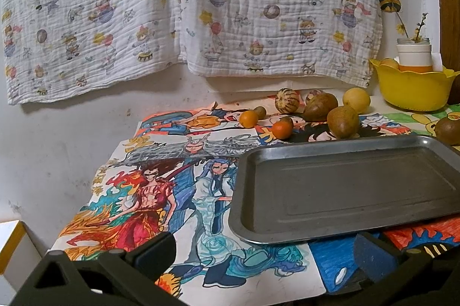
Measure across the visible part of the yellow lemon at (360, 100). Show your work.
Physical size ~ 5.8 cm
Edge pixels: (345, 91), (369, 106)
Size in pixels = sqrt((369 - 345)**2 + (106 - 91)**2) = 28 px
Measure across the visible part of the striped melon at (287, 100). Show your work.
Physical size ~ 5.7 cm
Edge pixels: (274, 100), (302, 100)
Size in pixels = 302 - 274 = 28 px
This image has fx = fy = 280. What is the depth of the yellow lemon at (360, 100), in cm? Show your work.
Depth = focal length * physical size / size in pixels = 280 * 5.8 / 28 = 58.0 cm
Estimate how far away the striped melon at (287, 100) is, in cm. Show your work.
Depth = focal length * physical size / size in pixels = 280 * 5.7 / 28 = 57.0 cm
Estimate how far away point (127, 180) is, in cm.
33.9
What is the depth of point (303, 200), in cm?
29.8
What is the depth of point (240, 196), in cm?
28.6
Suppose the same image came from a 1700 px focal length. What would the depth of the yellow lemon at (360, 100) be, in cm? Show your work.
Depth = focal length * physical size / size in pixels = 1700 * 5.8 / 28 = 352.1 cm
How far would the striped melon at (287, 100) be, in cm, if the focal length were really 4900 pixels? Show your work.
Depth = focal length * physical size / size in pixels = 4900 * 5.7 / 28 = 997.5 cm
